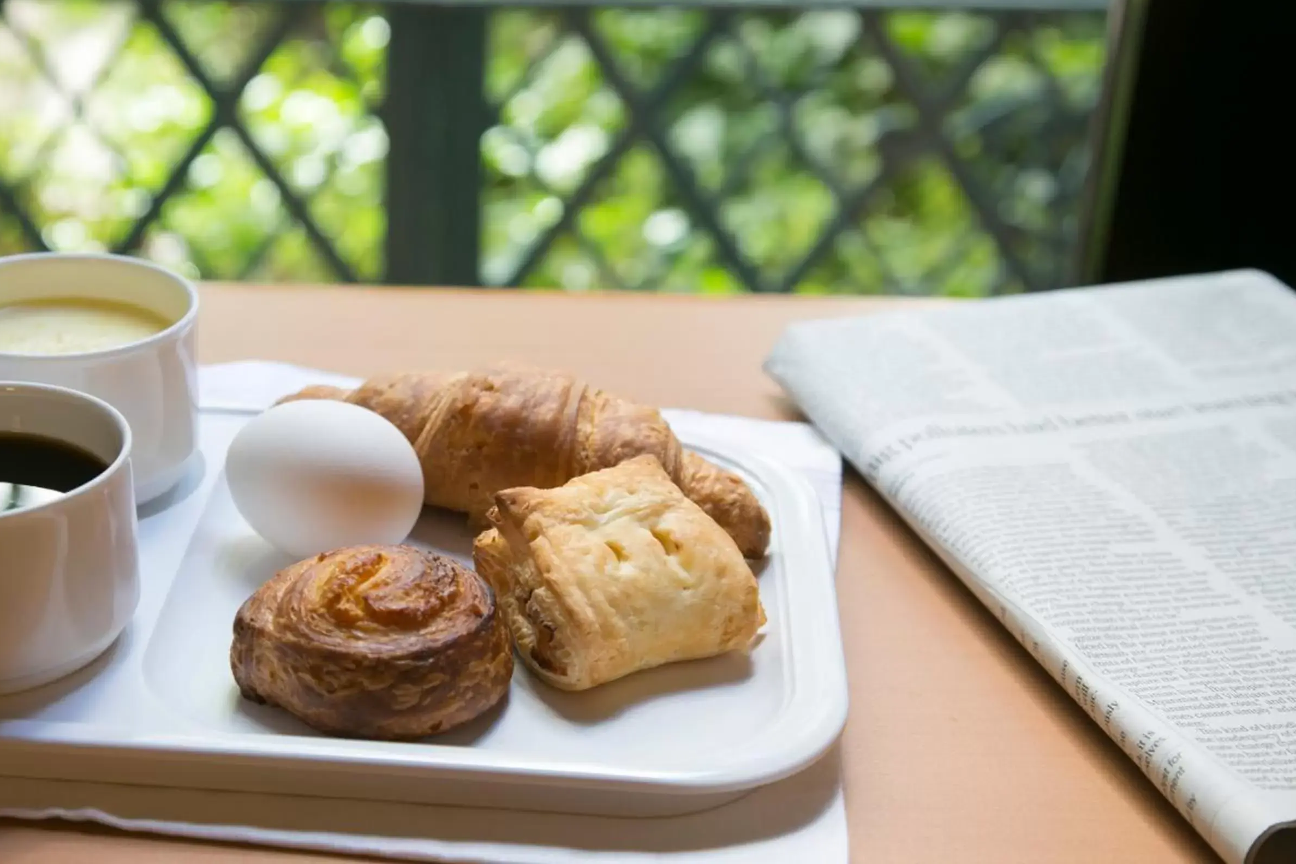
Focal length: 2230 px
At full length, the round danish pastry @ (375, 643) measures close to 7.3 centimetres.
For the rectangular puff pastry @ (615, 576), the width is 7.9 centimetres.
Between the white serving tray @ (276, 751) and the croissant @ (540, 439), the distance is 15.7 centimetres.
The round danish pastry @ (375, 643) and the rectangular puff pastry @ (615, 576) sit about 7.4 centimetres from each other.
